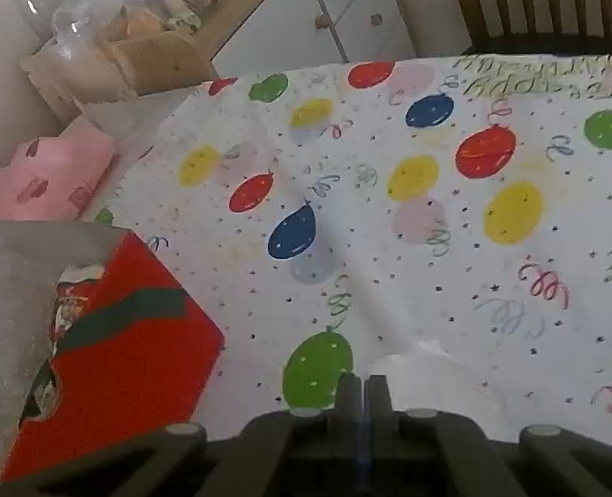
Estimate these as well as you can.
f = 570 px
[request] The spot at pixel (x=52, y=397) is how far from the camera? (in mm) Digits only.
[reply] 249
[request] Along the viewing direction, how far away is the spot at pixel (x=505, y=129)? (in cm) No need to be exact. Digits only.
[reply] 38
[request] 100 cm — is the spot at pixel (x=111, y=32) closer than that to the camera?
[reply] yes
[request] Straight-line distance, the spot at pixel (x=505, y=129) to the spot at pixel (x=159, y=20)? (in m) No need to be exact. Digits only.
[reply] 0.49
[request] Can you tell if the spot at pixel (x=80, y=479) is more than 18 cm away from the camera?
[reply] no
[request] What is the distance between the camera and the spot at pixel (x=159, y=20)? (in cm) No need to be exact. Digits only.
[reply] 67
